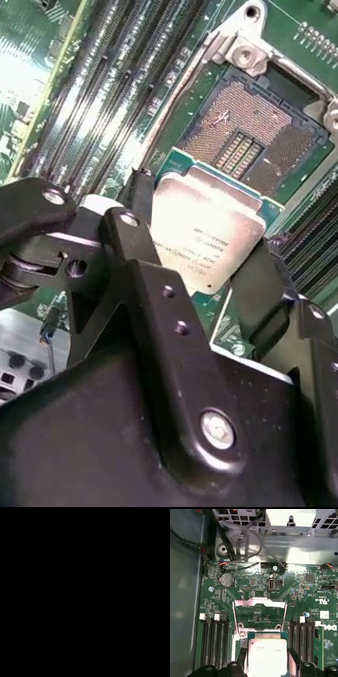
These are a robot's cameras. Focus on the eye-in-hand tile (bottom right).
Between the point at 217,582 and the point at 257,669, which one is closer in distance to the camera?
the point at 257,669

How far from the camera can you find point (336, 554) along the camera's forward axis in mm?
220

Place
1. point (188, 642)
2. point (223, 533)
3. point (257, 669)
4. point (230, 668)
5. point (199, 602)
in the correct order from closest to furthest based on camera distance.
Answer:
point (230, 668), point (257, 669), point (188, 642), point (199, 602), point (223, 533)

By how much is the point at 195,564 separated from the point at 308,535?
18.4 centimetres

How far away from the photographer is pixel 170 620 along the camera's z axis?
15.0 centimetres

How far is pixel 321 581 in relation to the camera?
20.2 centimetres

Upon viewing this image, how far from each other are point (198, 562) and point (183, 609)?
0.074m

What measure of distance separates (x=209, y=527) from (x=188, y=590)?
11.7 cm

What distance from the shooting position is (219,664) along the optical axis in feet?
0.642

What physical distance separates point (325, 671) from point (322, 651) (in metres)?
0.076

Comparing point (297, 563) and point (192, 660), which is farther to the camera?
point (297, 563)

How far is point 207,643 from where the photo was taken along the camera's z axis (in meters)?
0.201

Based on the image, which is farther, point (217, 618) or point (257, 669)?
point (217, 618)

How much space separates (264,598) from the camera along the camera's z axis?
14.9 cm

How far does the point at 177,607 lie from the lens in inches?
6.32

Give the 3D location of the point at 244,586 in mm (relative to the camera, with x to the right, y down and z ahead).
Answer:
(-14, -10, 208)

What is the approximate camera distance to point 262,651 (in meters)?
0.143

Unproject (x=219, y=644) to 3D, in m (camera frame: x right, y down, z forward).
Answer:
(-0.049, 0.074, 0.198)

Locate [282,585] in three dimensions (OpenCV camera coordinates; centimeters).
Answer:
(4.3, -1.1, 20.5)

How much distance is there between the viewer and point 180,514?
0.161 m

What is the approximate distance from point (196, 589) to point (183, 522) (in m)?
0.087

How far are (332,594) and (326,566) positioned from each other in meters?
0.043

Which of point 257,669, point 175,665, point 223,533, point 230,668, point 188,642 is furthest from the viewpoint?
point 223,533
